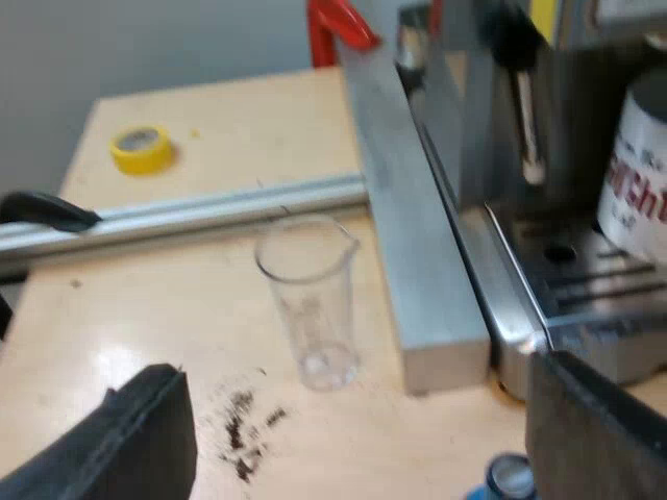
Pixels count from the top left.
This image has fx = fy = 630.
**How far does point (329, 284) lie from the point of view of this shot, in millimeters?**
341 millimeters.

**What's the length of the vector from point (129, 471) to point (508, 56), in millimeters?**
328 millimeters.

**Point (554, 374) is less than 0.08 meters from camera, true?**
No.

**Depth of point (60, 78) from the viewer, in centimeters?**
85.2 centimeters.

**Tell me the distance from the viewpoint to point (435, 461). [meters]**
0.371 meters.

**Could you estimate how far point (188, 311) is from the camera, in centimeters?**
48.2 centimeters.

